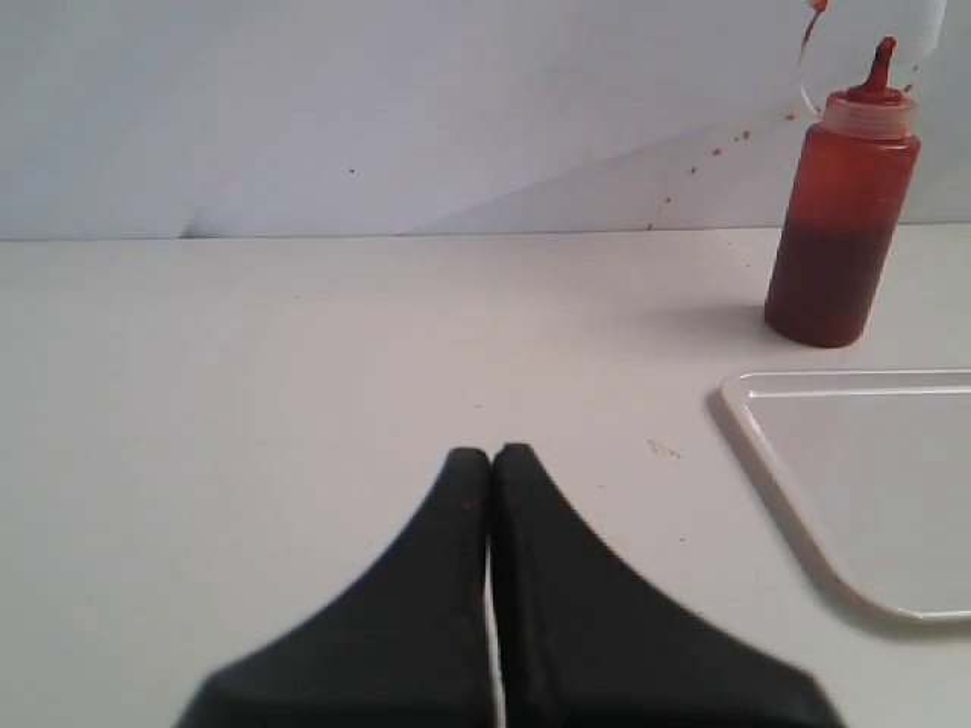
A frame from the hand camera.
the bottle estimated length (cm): 20
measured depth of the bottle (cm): 50
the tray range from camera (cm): 43
